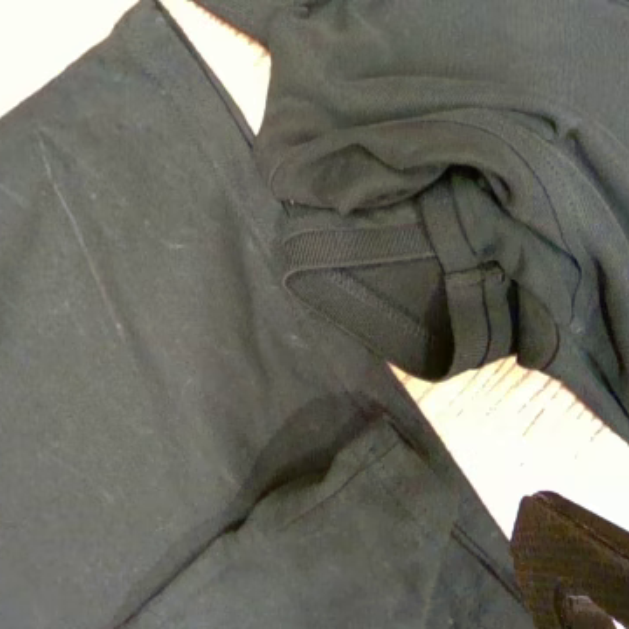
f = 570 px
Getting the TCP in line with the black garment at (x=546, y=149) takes 4.1 in right and 1.6 in up.
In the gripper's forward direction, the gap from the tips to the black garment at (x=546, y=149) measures 5.2 in.
